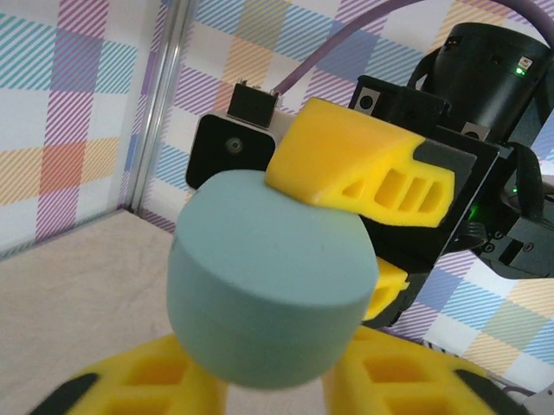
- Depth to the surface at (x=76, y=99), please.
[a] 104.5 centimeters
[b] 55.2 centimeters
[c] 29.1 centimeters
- b
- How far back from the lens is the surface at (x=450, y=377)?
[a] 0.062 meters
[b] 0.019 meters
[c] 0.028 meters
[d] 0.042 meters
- a
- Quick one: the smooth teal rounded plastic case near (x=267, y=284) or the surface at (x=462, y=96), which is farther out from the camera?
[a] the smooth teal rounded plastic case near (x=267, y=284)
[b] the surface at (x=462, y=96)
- b
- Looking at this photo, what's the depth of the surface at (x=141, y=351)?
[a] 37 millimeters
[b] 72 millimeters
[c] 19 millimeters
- b
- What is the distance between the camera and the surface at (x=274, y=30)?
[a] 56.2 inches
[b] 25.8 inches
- b
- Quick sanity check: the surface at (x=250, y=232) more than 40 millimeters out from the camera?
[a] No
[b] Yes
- b
